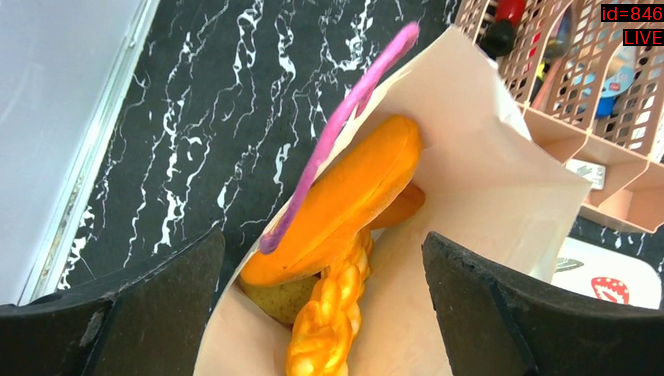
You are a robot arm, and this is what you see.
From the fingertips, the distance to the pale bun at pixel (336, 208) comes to 123 mm.
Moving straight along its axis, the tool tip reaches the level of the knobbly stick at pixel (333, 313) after 9 mm.
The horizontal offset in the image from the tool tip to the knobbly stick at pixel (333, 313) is 8 mm right.
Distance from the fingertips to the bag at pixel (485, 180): 158 mm.
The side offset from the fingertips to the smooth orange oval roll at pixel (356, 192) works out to 25 mm right.
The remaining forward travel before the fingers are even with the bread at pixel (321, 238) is 67 mm.
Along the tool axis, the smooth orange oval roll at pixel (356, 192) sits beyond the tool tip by 89 mm.
